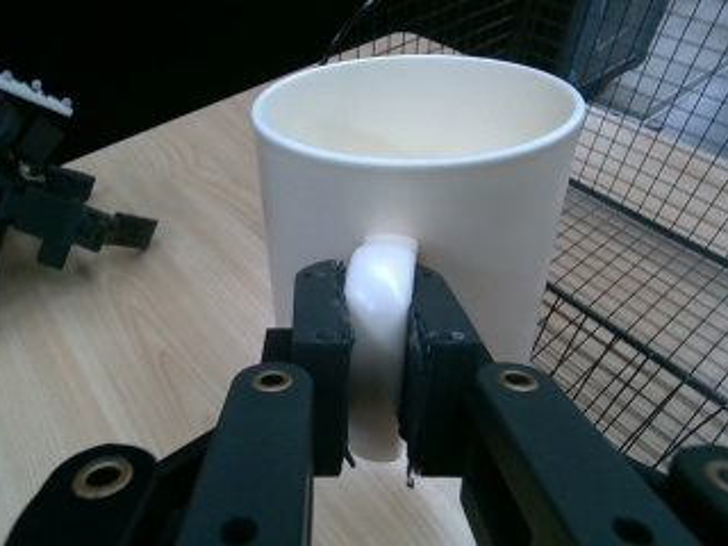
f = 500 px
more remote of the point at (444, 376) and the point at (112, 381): the point at (112, 381)
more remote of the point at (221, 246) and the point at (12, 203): the point at (221, 246)
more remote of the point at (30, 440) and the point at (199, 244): the point at (199, 244)
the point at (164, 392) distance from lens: 29.2 cm
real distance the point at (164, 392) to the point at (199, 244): 12.9 cm
